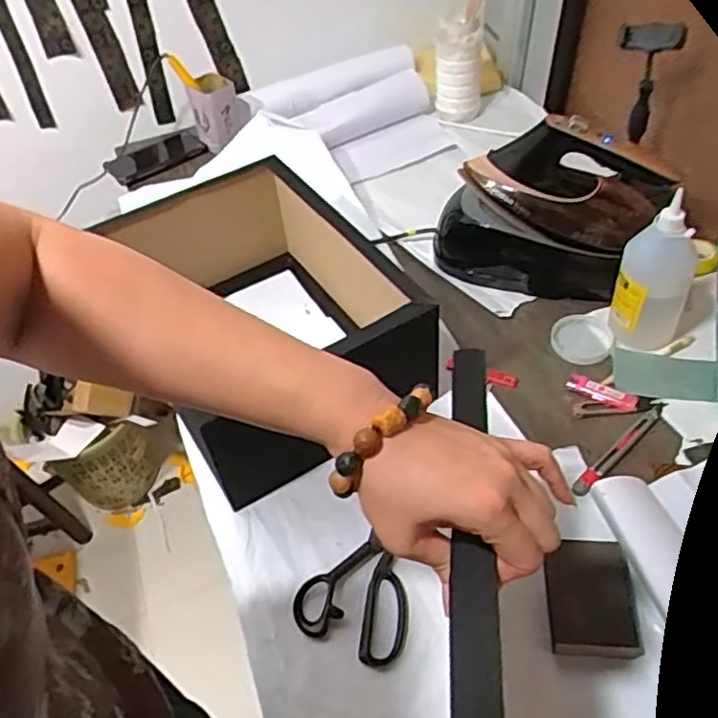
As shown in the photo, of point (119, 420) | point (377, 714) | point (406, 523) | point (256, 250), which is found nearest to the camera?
point (406, 523)

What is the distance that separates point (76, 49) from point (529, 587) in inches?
44.70

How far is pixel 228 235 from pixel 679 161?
0.650 metres

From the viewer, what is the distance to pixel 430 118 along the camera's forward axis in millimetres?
1220

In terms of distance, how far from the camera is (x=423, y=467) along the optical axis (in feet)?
1.210

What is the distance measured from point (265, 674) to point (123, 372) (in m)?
0.356

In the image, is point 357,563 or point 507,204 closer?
point 357,563

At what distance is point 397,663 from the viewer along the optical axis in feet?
1.977

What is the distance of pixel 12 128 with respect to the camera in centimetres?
123.1

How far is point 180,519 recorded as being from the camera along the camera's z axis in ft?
5.278

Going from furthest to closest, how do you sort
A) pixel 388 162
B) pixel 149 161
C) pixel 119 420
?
pixel 119 420
pixel 149 161
pixel 388 162

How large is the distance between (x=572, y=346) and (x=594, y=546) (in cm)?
28.2

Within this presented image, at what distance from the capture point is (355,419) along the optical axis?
0.374 m

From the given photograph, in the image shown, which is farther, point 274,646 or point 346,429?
point 274,646

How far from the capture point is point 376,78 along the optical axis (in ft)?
3.953

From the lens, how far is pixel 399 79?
47.75 inches

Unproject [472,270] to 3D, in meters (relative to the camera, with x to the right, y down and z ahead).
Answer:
(0.154, -0.120, 0.940)

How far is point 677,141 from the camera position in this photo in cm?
93.4

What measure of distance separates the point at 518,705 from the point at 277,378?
38.3 cm

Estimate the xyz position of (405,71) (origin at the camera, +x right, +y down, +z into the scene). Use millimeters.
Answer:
(83, -512, 1231)

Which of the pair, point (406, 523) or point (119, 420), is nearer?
point (406, 523)

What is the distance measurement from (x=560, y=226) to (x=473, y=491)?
1.977ft

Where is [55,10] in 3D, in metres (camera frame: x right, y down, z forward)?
(-0.502, -0.576, 1.142)
